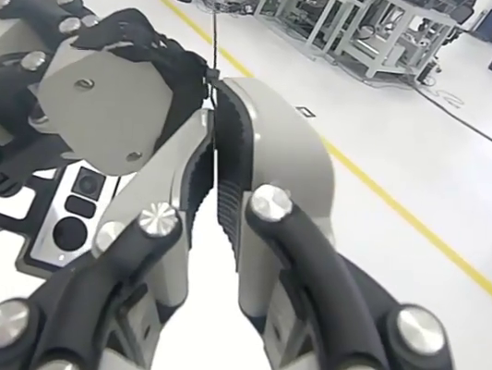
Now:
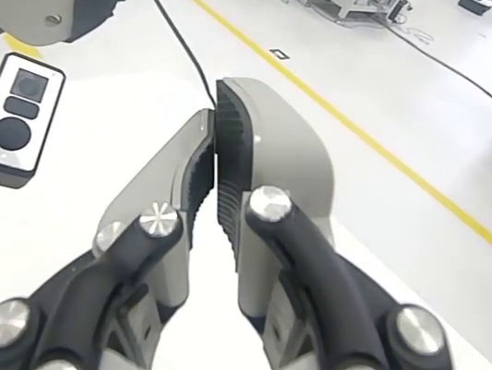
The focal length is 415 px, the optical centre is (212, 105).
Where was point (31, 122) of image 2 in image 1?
[91, 223]
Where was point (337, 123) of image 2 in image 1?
[363, 186]
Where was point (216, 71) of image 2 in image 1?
hidden
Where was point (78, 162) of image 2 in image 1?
hidden
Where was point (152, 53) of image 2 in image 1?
hidden
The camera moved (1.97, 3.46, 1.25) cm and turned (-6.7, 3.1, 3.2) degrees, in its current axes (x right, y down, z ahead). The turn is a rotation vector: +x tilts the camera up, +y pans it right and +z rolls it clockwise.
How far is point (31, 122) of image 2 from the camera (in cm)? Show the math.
In image 1: (91, 223)
Lens distortion: small
With the camera's turn undone = (91, 223) rotated by (6.7, -3.1, -3.2) degrees = (75, 181)
Shift in y = 181 - 122 = 59 px
Pixels from centre = 181 - 105 = 76 px
Depth = (focal length * move down - pixels from centre * move ahead) / shift = (415 * 3.46 - 76 * 1.25) / 59 = (1435.9 - 95) / 59 = 1340.9 / 59 = 22.7 cm
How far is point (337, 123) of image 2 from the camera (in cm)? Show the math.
In image 1: (363, 186)
Lens distortion: small
With the camera's turn undone = (363, 186) rotated by (6.7, -3.1, -3.2) degrees = (339, 128)
Shift in y = 128 - 123 = 5 px, too small to triangulate
Depth: about 243.2 cm
